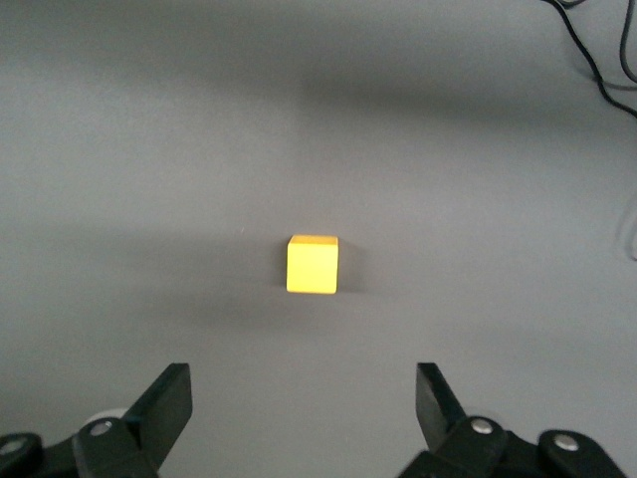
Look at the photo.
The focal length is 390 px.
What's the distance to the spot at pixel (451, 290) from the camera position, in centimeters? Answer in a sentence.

The estimated depth of the spot at pixel (451, 290) from the camera is 43.7 cm.

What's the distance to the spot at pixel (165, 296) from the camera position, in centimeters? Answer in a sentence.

The estimated depth of the spot at pixel (165, 296) from the camera is 45.0 cm.

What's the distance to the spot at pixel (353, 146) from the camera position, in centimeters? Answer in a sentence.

The estimated depth of the spot at pixel (353, 146) from the camera is 41.4 cm.

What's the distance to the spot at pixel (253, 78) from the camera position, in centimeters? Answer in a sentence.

The estimated depth of the spot at pixel (253, 78) from the camera is 40.5 cm.

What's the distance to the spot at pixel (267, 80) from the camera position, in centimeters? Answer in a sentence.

The estimated depth of the spot at pixel (267, 80) from the camera is 40.5 cm.

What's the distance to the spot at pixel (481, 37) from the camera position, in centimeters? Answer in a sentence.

The estimated depth of the spot at pixel (481, 37) from the camera is 39.2 cm.

